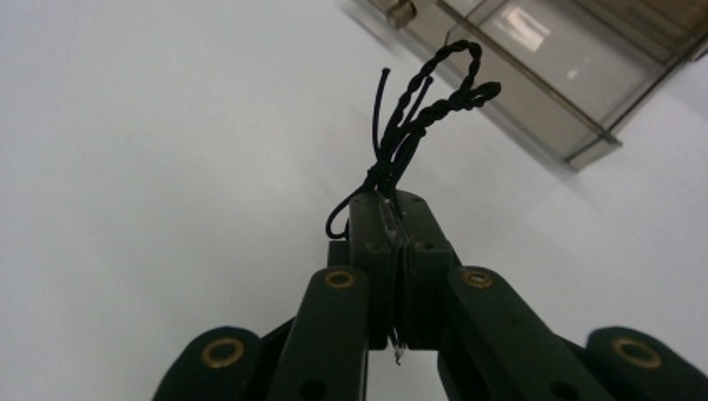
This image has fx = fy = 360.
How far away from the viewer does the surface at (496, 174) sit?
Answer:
~15.6 cm
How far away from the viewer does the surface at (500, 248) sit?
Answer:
~14.8 cm
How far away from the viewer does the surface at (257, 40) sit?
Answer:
~18.0 cm
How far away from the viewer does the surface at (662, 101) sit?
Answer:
~16.0 cm
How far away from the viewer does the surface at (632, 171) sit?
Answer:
~15.3 cm
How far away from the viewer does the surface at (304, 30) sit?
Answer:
~18.0 cm
